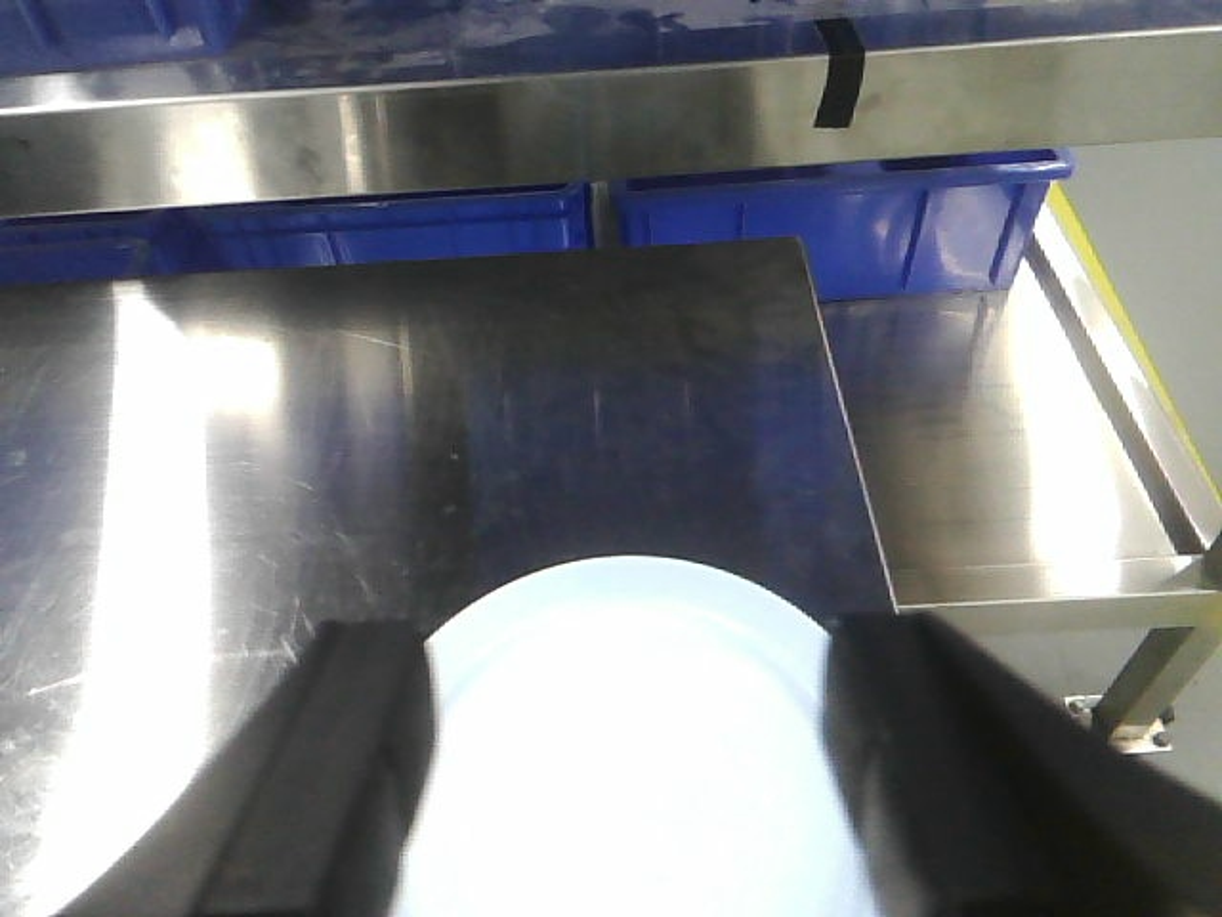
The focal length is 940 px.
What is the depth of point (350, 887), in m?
0.079
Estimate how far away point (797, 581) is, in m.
0.374
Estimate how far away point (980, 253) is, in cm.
110.1
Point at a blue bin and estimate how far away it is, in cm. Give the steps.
Position in the image: (455, 224)
Opposite edges: (209, 240), (586, 216)
Apparent size = √((586 - 209)² + (240 - 216)²) = 378 px
Real size ≈ 39.9 cm
Distance from the camera = focal length × real size / apparent size = 940 × 39.9 / 378 = 99.2 cm
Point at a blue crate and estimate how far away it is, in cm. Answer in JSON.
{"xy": [940, 224], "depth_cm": 106.5}
